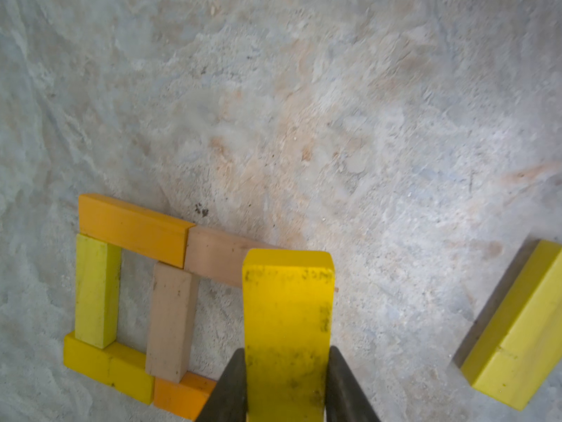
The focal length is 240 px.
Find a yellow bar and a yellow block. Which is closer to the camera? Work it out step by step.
Yellow bar: at (97, 255), depth ≈ 17.9 cm
Yellow block: at (289, 279), depth ≈ 7.2 cm
Compare the depths: 7.2 < 17.9
Answer: yellow block
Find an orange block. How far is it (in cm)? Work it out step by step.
Pixel: (118, 223)
Endpoints: (125, 248), (139, 206)
Size in the image = √((139 - 125)² + (248 - 206)²) = 44 px
Real size ≈ 3.1 cm
Distance from the camera = focal length × real size / size in the image = 240 × 3.1 / 44 = 16.9 cm
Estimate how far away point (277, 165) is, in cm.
15.6
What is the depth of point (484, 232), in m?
0.14
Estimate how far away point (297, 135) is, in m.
0.15
